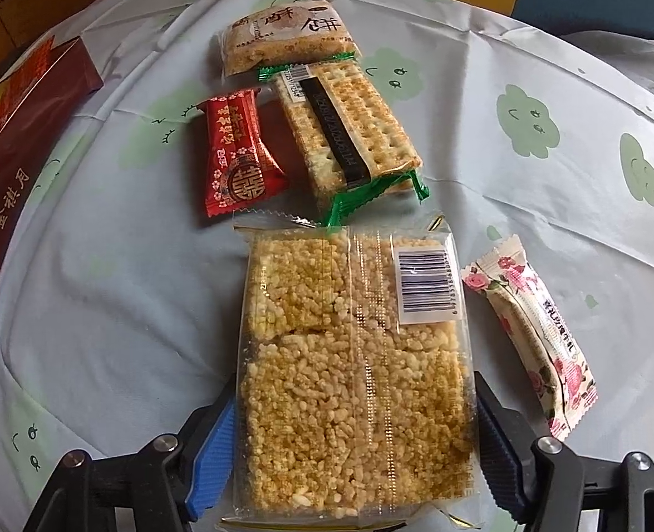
I want to know how far point (256, 206) is from the camera. -> About 14.8 centimetres.
For this image, determine the depth of point (265, 129). -> About 16.3 centimetres.
Where along the depth axis is point (247, 19), counting from the camera? -> About 19.0 centimetres.
Point (258, 19) and point (77, 204): which is further from the camera? -> Point (258, 19).
I need the actual distance from point (436, 254) to point (247, 19), not the on-screen one. -> About 21.1 centimetres.
